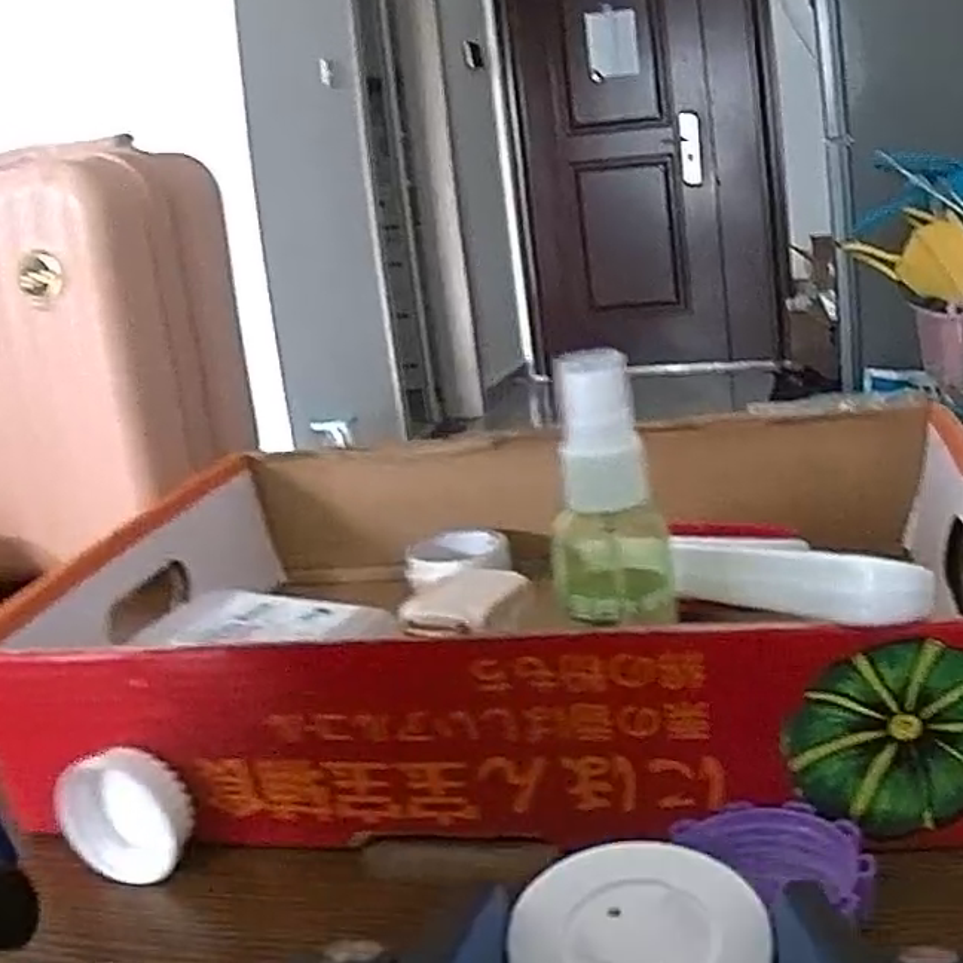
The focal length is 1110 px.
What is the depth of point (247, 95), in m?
2.530
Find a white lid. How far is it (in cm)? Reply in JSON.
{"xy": [128, 816], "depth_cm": 30.8}
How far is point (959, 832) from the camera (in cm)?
29.2
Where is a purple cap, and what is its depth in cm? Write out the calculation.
Pixel: (780, 849)
Opposite edges: (673, 827), (874, 874)
Size in the image = √((874 − 673)² + (874 − 827)²) = 206 px
Real size ≈ 5.3 cm
Depth = focal length × real size ÷ size in the image = 1110 × 5.3 ÷ 206 = 28.6 cm
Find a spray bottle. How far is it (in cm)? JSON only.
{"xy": [615, 574], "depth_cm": 30.3}
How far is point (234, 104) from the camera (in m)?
2.498
